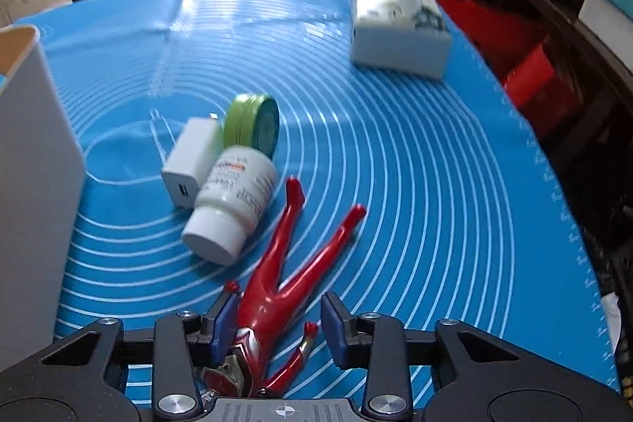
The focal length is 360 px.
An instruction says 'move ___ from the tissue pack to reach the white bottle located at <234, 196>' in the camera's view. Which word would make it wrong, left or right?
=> Right.
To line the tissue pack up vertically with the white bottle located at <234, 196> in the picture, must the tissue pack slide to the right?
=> No.
